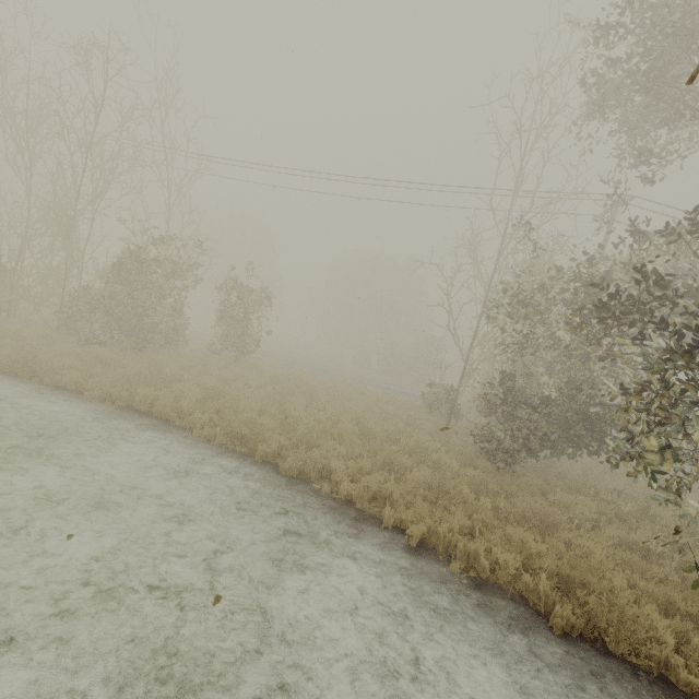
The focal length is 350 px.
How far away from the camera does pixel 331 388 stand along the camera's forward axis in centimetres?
1739

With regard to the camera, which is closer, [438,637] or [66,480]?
[438,637]

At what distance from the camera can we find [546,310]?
10.4 metres

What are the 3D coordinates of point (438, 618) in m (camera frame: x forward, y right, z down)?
(4.76, 1.21, 3.67)

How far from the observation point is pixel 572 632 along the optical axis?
193 inches

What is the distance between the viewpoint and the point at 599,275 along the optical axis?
8.45 metres

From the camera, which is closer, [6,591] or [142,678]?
[142,678]

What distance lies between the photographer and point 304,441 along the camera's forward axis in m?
8.88

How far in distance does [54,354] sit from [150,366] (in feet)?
9.11

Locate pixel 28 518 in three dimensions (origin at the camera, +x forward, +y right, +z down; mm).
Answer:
(4996, -4582, 2412)

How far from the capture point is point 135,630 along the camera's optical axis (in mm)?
3773

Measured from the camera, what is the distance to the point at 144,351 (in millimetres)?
15297

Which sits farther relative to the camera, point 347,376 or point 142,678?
point 347,376

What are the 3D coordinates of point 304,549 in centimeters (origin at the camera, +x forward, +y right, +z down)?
(555, -72, 319)

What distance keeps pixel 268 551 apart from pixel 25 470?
14.8ft

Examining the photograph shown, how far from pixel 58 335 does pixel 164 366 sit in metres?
4.83

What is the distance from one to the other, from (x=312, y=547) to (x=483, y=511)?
12.3ft

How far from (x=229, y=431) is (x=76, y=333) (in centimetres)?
1060

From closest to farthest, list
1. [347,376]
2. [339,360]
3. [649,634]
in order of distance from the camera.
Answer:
[649,634] → [347,376] → [339,360]

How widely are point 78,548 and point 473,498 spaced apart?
7.45 m

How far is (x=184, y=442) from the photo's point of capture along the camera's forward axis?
8.20 m

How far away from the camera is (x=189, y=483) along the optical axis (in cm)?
667

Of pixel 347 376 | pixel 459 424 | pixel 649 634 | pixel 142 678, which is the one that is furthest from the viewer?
pixel 347 376
